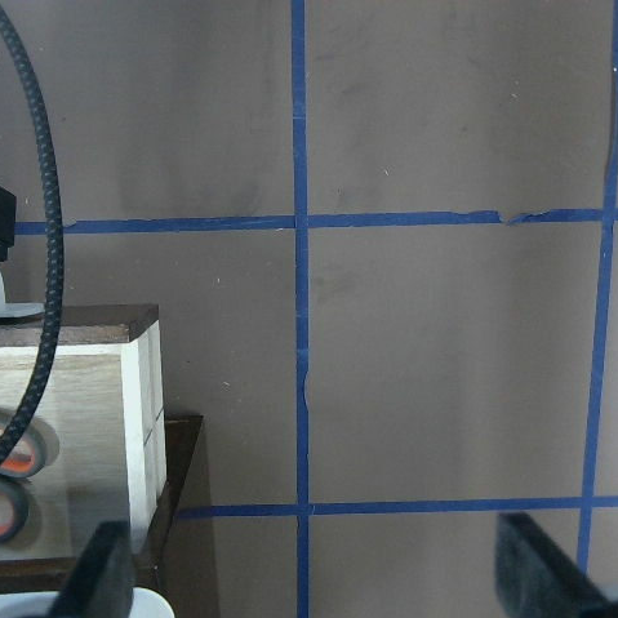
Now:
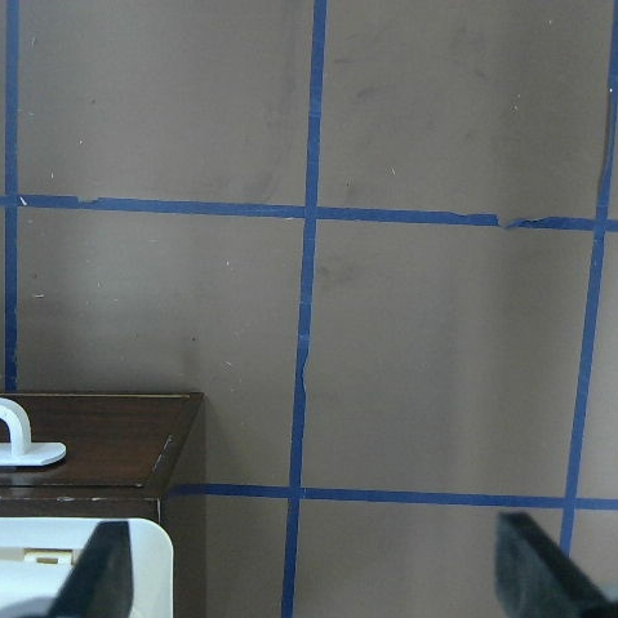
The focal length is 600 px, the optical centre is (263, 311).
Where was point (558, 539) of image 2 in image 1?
[571, 540]
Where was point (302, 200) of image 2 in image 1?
[292, 209]
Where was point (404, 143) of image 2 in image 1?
[396, 142]
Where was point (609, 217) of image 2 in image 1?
out of view
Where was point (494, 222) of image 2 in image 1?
[496, 219]
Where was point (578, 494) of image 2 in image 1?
[596, 493]
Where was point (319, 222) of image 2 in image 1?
[311, 231]
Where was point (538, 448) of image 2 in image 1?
[552, 449]
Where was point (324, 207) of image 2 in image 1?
[315, 214]
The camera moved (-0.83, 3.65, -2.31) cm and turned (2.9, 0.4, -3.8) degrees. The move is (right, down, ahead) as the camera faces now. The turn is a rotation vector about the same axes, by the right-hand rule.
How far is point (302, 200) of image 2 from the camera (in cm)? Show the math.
In image 1: (292, 209)
Lens distortion: small
With the camera's turn undone = (292, 209) rotated by (-2.9, -0.4, 3.8) degrees = (293, 242)
Disparity in y = 242 - 200 = 42 px
Pixels from centre = 242 - 311 = -69 px
Depth = (focal length * move down - pixels from centre * move ahead) / disparity = (600 * 3.65 - (-69) * (-2.31)) / 42 = (2190 - 159.39) / 42 = 2030.61 / 42 = 48.3 cm
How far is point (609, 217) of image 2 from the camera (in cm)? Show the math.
In image 1: out of view, so can't triangulate
Depth by eye ≈ 48.9 cm
